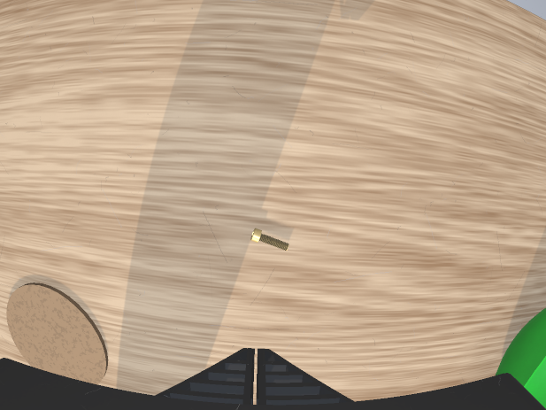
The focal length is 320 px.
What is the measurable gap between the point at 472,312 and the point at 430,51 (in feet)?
0.624

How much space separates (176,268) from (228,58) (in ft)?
0.430

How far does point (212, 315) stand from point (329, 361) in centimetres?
8.9

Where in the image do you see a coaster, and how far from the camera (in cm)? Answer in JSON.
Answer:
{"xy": [56, 333], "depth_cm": 19.4}

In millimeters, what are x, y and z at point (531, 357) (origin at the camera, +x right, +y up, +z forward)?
(184, -107, 158)

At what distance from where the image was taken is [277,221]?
0.188 m

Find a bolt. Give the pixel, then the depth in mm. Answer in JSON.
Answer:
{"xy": [267, 239], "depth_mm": 184}

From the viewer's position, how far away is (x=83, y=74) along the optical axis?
168 millimetres

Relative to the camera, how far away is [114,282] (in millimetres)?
192

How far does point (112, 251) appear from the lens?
18.8 centimetres

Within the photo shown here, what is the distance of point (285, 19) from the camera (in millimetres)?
168

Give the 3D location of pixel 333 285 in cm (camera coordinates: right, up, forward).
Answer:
(3.8, -5.1, 19.7)

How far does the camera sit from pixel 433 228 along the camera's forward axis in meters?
0.193

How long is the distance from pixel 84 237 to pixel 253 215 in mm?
114

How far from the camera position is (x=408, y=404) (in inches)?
2.07

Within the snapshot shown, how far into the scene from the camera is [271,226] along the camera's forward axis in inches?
7.43

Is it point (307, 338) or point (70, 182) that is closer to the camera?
point (70, 182)
